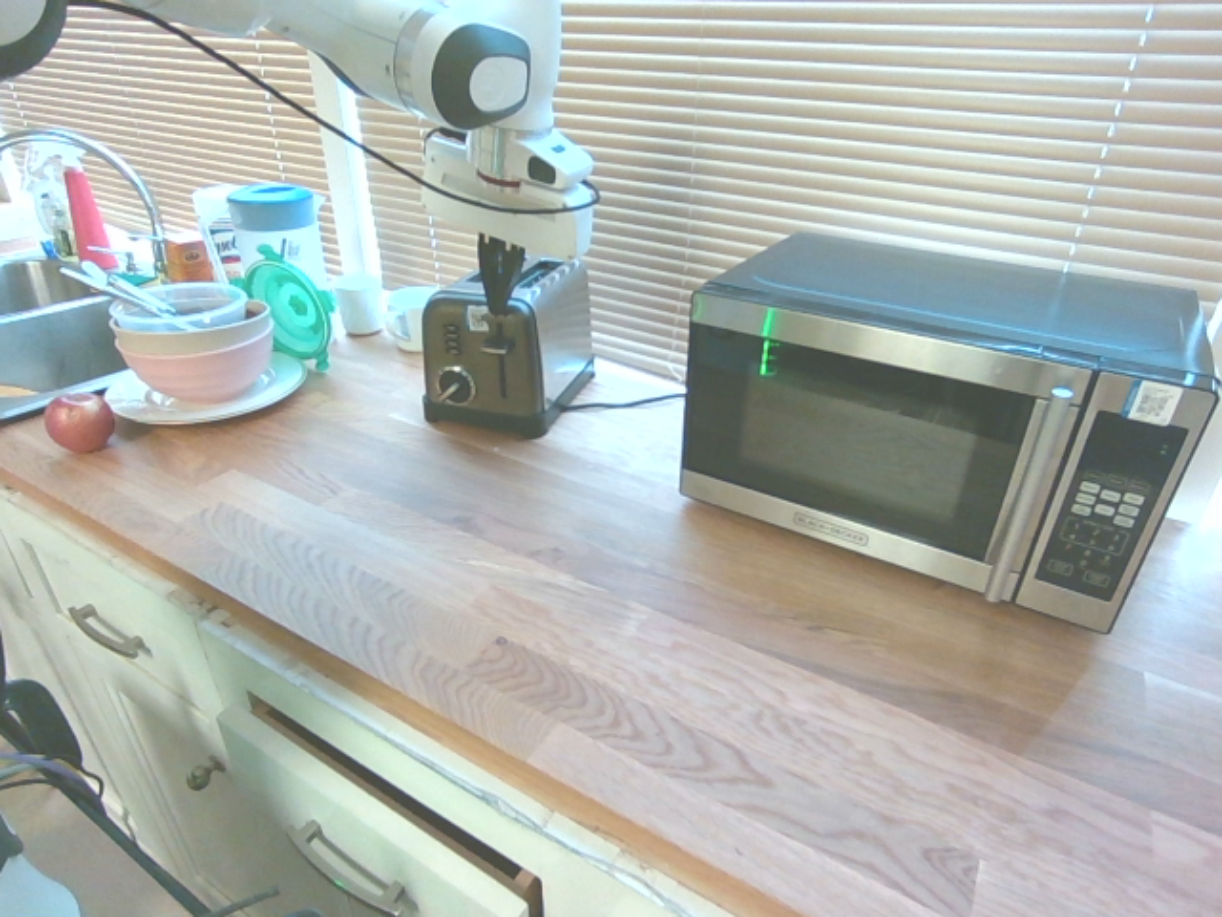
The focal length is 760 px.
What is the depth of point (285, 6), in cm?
59.3
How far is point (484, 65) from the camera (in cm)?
62.9
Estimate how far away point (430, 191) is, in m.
0.83
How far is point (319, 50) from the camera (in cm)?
65.5
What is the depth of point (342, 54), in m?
0.66
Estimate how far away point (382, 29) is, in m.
0.64
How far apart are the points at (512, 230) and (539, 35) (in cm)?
19.0
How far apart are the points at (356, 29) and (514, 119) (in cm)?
15.2
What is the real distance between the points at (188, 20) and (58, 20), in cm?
13.2
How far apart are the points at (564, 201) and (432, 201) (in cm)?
17.3
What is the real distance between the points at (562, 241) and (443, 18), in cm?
23.2
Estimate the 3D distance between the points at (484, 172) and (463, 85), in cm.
14.8
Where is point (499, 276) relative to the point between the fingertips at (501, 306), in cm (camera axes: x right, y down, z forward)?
0.3, -2.7, -3.6
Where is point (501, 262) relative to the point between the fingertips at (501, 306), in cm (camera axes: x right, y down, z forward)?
0.7, -4.0, -4.6
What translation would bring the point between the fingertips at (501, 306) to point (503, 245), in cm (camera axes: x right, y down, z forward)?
1.1, -5.5, -6.0
